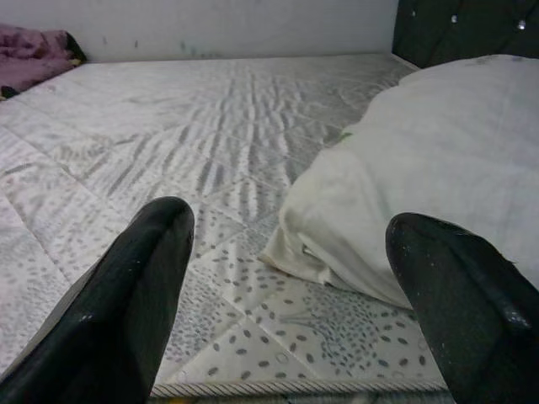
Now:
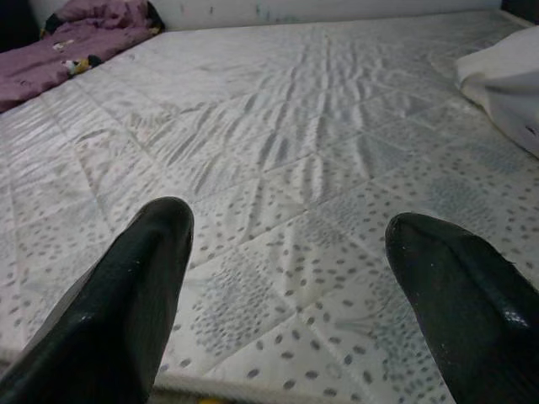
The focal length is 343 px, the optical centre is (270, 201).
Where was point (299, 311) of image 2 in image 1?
[248, 314]
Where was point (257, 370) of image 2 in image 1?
[216, 368]
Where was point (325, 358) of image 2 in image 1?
[274, 349]
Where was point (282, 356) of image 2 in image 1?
[237, 353]
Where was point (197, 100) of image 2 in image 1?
[130, 132]
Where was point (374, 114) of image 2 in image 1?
[297, 141]
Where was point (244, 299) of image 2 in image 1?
[198, 309]
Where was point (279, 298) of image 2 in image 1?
[229, 305]
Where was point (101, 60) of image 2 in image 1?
[16, 91]
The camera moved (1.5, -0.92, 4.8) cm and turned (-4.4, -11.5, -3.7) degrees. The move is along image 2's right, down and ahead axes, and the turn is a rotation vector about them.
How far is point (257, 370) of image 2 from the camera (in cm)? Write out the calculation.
Match in image 1: (216, 368)
Lens distortion: small
Corrected for the turn = (216, 368) rotated by (4.4, 11.5, 3.7) degrees = (277, 333)
Parallax in y = 333 - 370 = -37 px
Pixels from centre = 333 - 201 = 132 px
Depth = (focal length * move down - pixels from centre * move ahead) / parallax = (343 * (-0.92) - 132 * 4.8) / (-37) = (-315.56 - 633.6) / (-37) = -949.16 / (-37) = 25.7 cm
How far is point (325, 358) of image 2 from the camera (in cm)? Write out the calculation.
Match in image 1: (274, 349)
Lens distortion: small
Corrected for the turn = (274, 349) rotated by (4.4, 11.5, 3.7) degrees = (334, 323)
Parallax in y = 323 - 358 = -35 px
Pixels from centre = 323 - 201 = 122 px
Depth = (focal length * move down - pixels from centre * move ahead) / parallax = (343 * (-0.92) - 122 * 4.8) / (-35) = (-315.56 - 585.6) / (-35) = -901.16 / (-35) = 25.7 cm
